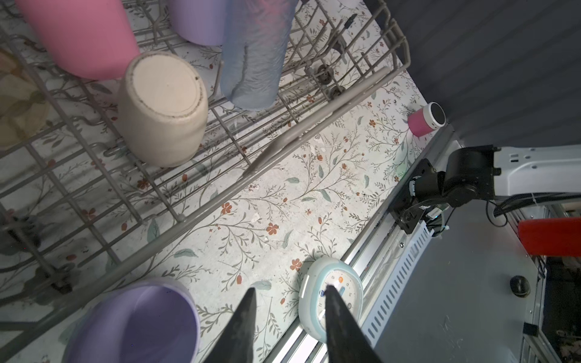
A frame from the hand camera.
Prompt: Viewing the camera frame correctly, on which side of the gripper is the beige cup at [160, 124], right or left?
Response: Left.

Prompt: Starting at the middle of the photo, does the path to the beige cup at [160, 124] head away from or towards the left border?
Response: Towards.

